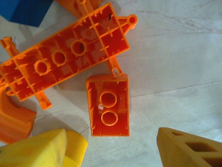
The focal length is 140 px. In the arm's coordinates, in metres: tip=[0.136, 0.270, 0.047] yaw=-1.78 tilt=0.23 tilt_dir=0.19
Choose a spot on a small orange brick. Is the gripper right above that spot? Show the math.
Small orange brick: at (108, 109)
Going straight down, the gripper lands at: (113, 121)
Offset right in the picture ≈ -0.004 m
Offset up in the picture ≈ 0.010 m
Picture right, in the arm's axes = (cos(yaw), sin(yaw)) = (cos(-1.78), sin(-1.78)) = (-0.208, -0.978)
Picture up, in the arm's axes = (-sin(yaw), cos(yaw)) = (0.978, -0.208)
Move = offset right × picture right + offset up × picture up = -0.004 × (-0.208, -0.978) + 0.010 × (0.978, -0.208) = (0.011, 0.002) m
Goal = tip + move = (0.136, 0.270) + (0.011, 0.002) = (0.147, 0.272) m
Distance to move = √(0.011² + 0.002²) = 0.011 m
Lined up (within 0.02 m)? 0.011 < 0.02, so yes
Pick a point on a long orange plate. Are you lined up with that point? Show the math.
Long orange plate: at (66, 55)
Going straight down, the gripper lands at: (113, 121)
Offset right in the picture ≈ -0.033 m
Offset up in the picture ≈ 0.052 m
Picture right, in the arm's axes = (cos(yaw), sin(yaw)) = (cos(-1.78), sin(-1.78)) = (-0.208, -0.978)
Picture up, in the arm's axes = (-sin(yaw), cos(yaw)) = (0.978, -0.208)
Move = offset right × picture right + offset up × picture up = -0.033 × (-0.208, -0.978) + 0.052 × (0.978, -0.208) = (0.058, 0.021) m
Goal = tip + move = (0.136, 0.270) + (0.058, 0.021) = (0.194, 0.291) m
Distance to move = √(0.058² + 0.021²) = 0.062 m
Lined up (within 0.02 m)? 0.062 ≥ 0.02, so no
